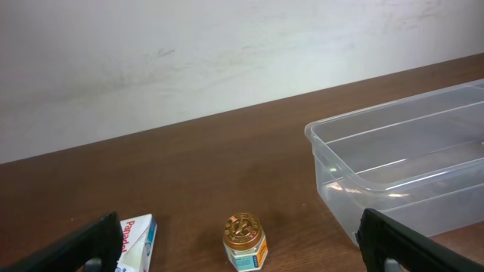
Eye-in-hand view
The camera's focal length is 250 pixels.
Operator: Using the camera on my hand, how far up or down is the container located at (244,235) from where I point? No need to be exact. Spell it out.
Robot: Down by twelve centimetres.
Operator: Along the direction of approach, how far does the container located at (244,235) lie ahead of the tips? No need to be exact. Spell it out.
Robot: Ten centimetres.
